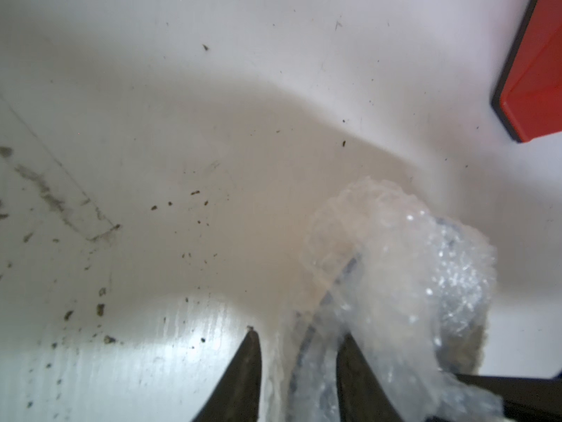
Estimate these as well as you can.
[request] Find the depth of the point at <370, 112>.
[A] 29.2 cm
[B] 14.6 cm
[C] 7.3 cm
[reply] B
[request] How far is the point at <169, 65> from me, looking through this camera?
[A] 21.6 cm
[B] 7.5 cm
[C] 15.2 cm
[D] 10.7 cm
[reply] D
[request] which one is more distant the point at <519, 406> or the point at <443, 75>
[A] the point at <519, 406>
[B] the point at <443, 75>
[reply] B
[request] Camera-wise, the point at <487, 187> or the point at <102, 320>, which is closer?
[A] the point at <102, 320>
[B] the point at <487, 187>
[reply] A
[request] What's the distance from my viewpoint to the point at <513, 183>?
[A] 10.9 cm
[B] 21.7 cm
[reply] B
